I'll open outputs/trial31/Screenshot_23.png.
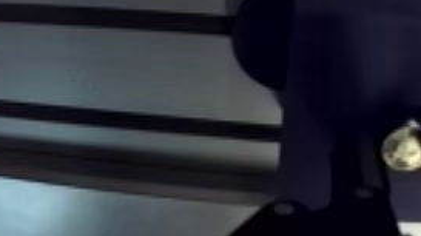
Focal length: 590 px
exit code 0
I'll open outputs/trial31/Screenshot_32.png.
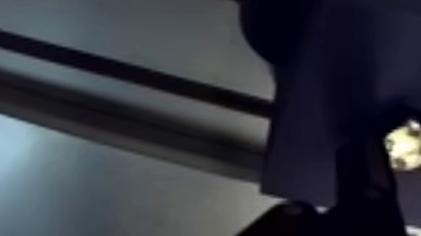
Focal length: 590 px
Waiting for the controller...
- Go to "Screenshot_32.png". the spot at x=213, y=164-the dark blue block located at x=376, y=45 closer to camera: The dark blue block located at x=376, y=45
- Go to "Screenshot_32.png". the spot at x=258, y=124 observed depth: 10.4 inches
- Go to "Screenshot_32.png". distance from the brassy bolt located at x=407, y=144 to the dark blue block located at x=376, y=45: 1.2 inches
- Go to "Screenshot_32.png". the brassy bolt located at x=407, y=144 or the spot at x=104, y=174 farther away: The spot at x=104, y=174
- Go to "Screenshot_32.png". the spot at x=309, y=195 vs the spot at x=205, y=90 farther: The spot at x=205, y=90
